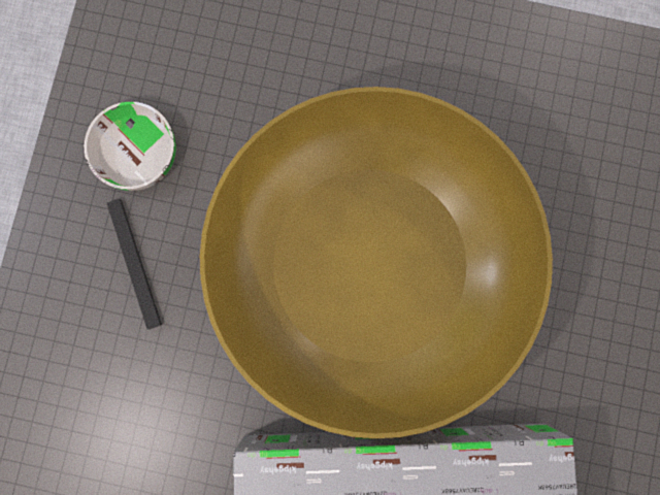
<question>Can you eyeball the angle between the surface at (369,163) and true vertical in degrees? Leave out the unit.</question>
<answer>58</answer>
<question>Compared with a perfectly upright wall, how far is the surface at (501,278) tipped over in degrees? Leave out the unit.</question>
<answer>48</answer>
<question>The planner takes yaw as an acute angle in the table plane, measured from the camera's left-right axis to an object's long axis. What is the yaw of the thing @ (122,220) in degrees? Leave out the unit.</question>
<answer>70</answer>
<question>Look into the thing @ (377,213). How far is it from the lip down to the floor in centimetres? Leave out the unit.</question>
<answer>5.6</answer>
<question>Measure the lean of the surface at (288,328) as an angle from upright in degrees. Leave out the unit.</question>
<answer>59</answer>
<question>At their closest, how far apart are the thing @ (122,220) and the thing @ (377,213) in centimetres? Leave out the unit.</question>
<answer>5.9</answer>
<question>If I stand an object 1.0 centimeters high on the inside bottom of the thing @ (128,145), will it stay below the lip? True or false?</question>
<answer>True</answer>
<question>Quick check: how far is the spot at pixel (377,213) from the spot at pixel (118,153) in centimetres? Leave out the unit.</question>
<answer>19.7</answer>
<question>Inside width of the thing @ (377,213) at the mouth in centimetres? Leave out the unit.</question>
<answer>21.5</answer>
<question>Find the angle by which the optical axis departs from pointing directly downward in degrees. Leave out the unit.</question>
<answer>6</answer>
